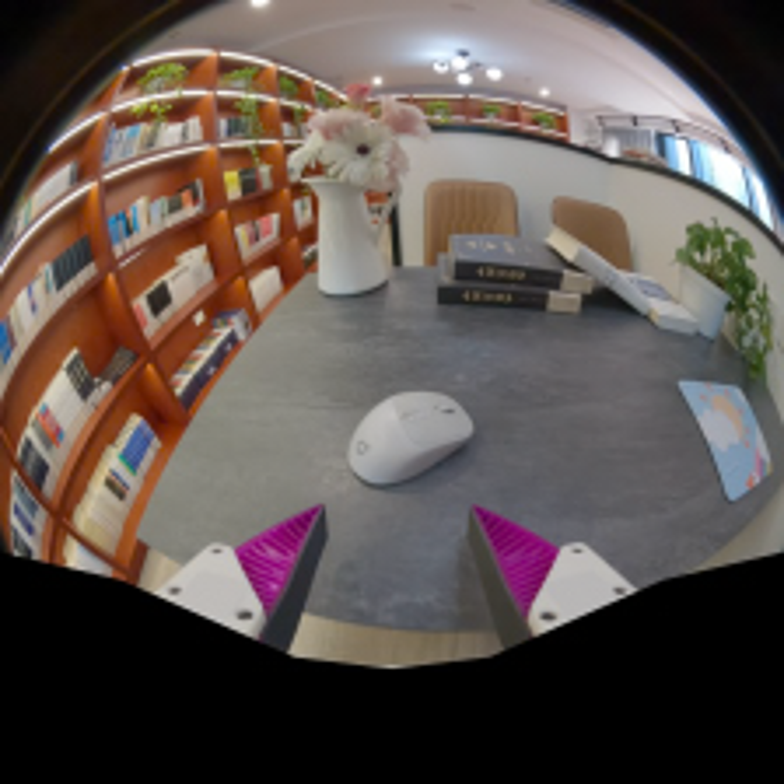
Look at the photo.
### Find the white vase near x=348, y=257 in the camera frame (x forward, y left, z up) and report its coordinates in millimeters.
(464, 73, 219)

### Roughly where is the book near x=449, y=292 relative to the camera, in millimeters? Use x forward, y left, z up for the axes and give x, y, z.
(435, -85, 147)

### Relative to the camera, where is the small pale mouse? Axes are x forward, y left, z up; units are millimeters.
(227, -11, -33)

